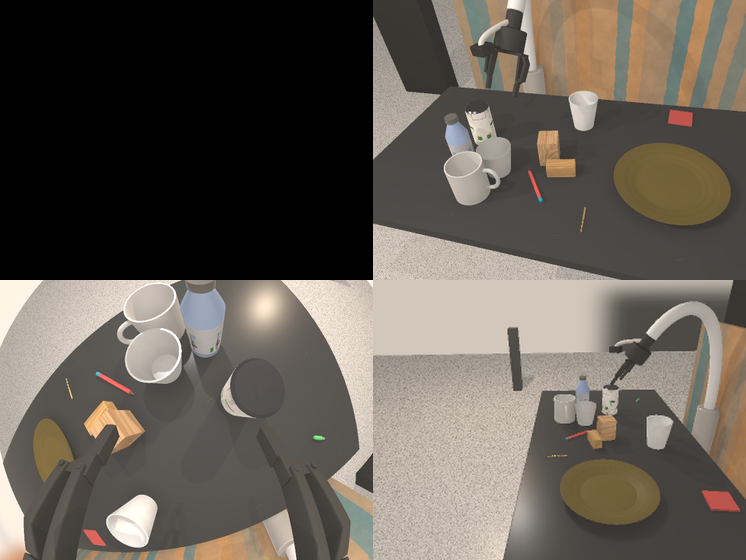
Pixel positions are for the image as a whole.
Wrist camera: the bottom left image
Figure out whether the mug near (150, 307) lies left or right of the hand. left
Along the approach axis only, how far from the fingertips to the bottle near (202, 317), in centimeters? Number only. 10
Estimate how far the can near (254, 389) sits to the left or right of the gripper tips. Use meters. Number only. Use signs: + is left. -0.07
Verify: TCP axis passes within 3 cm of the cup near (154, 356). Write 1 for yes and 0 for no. 0
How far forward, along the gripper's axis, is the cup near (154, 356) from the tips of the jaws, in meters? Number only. 0.20
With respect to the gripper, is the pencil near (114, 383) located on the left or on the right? left
